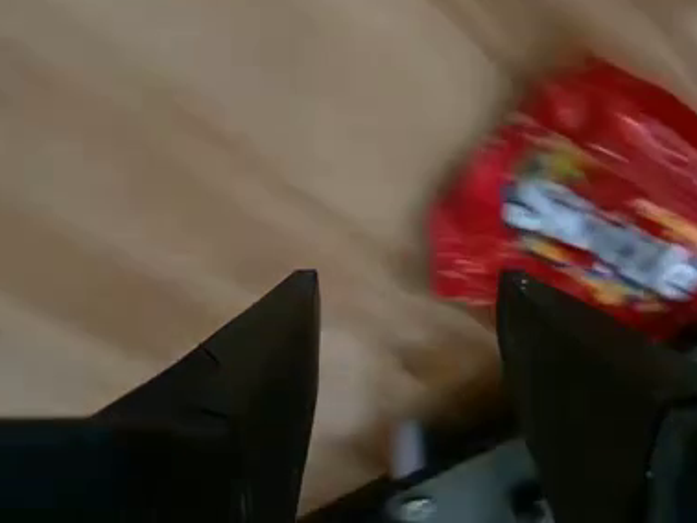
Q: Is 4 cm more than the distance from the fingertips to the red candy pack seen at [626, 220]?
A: No
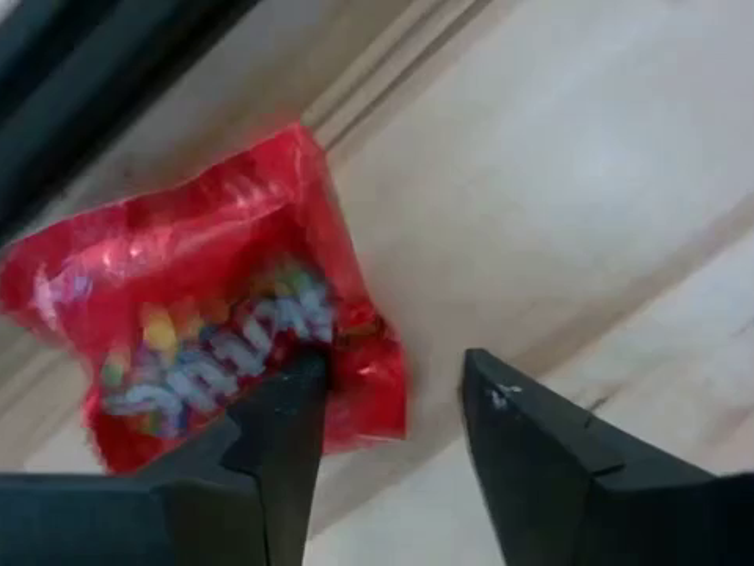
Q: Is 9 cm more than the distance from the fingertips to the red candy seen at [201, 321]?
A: Yes
